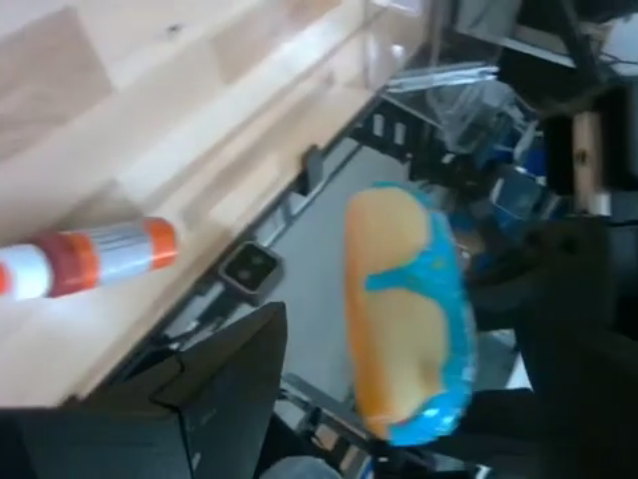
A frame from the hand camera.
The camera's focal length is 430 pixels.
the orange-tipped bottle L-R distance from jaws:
Left by 0.167 m.
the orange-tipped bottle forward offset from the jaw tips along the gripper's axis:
0.111 m.
